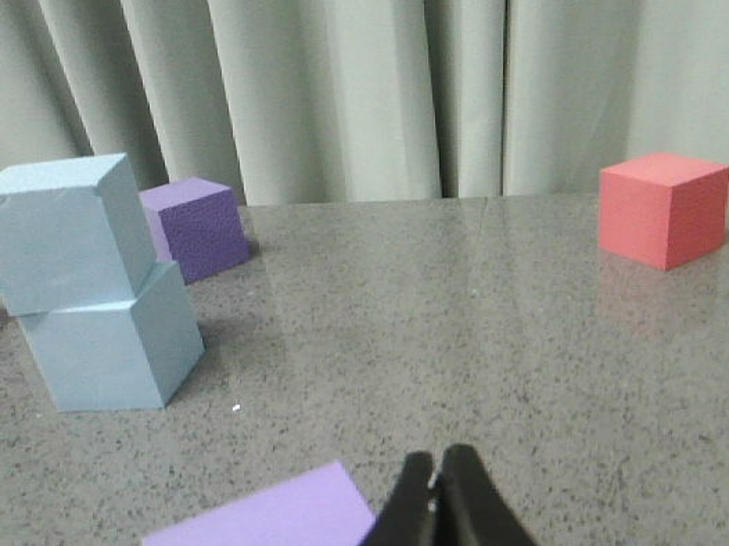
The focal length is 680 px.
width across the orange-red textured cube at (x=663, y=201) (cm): 8
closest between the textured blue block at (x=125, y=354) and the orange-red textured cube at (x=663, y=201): textured blue block
